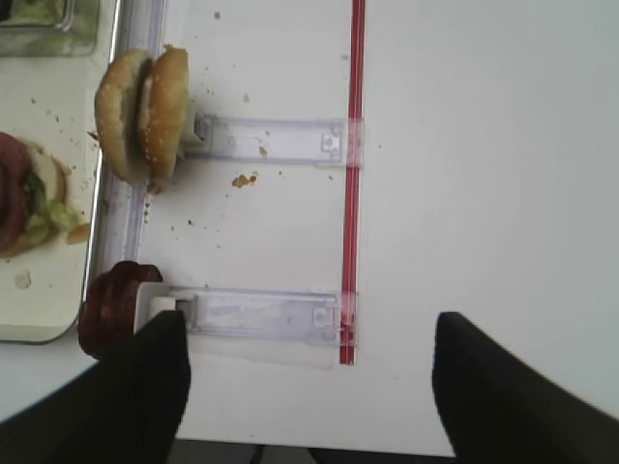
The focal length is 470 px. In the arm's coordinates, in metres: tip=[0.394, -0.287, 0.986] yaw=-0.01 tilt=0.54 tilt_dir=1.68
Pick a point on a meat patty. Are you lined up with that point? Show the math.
Meat patty: pixel (108, 311)
Where the gripper would land: (330, 312)
Offset right in the image ≈ -0.134 m
Offset up in the image ≈ 0.002 m
Image right, in the arm's axes = (cos(yaw), sin(yaw)) = (cos(-0.01), sin(-0.01)) = (1.000, -0.010)
Image up, in the arm's axes = (-sin(yaw), cos(yaw)) = (0.010, 1.000)
Move = offset right × image right + offset up × image up = -0.134 × (1.000, -0.010) + 0.002 × (0.010, 1.000) = (-0.134, 0.003) m
Goal = tip + move = (0.394, -0.287) + (-0.134, 0.003) = (0.260, -0.284) m
Length of the move = √((-0.134)² + 0.003²) = 0.134 m
Lined up (within 0.02 m)? 0.134 ≥ 0.02, so no
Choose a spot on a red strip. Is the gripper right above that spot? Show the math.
Red strip: pixel (358, 36)
Where the gripper would land: (330, 312)
Offset right in the image ≈ 0.021 m
Offset up in the image ≈ 0.215 m
Image right, in the arm's axes = (cos(yaw), sin(yaw)) = (cos(-0.01), sin(-0.01)) = (1.000, -0.010)
Image up, in the arm's axes = (-sin(yaw), cos(yaw)) = (0.010, 1.000)
Move = offset right × image right + offset up × image up = 0.021 × (1.000, -0.010) + 0.215 × (0.010, 1.000) = (0.023, 0.215) m
Goal = tip + move = (0.394, -0.287) + (0.023, 0.215) = (0.417, -0.072) m
Length of the move = √(0.023² + 0.215²) = 0.216 m
Lined up (within 0.02 m)? 0.216 ≥ 0.02, so no
